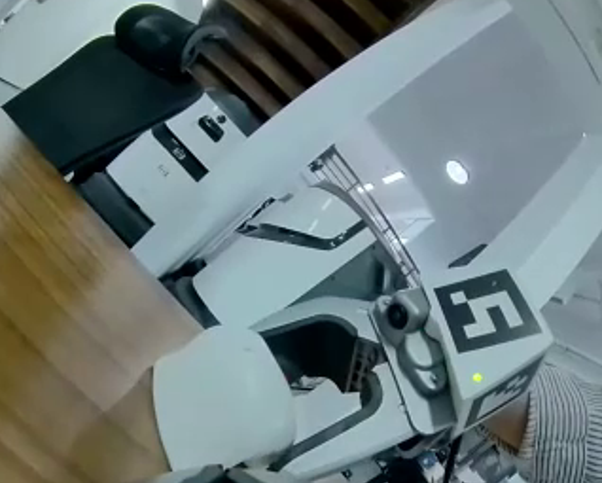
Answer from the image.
Looking at the point at (212,273) and the point at (23,107), the one further back is the point at (212,273).
The Euclidean distance from the point at (114,158) to the point at (212,273) measures 1.01 m.
Along the camera's viewing axis, the point at (114,158) is 1.51 m out.
The range offset of the point at (88,182) beyond the point at (163,360) is 1.22 m.
The point at (394,288) appears at a camera distance of 1.29 m.
